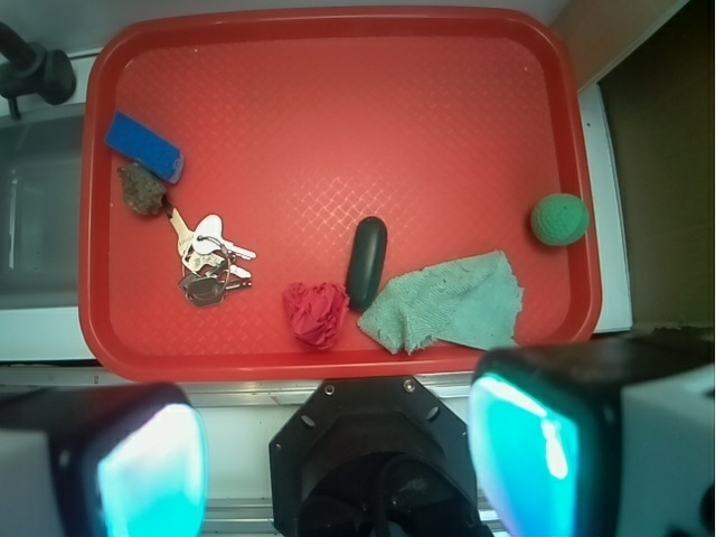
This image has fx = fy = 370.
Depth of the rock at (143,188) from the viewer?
Roughly 26.9 cm
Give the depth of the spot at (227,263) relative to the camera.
Roughly 28.4 cm
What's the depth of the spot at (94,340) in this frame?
Roughly 27.1 cm
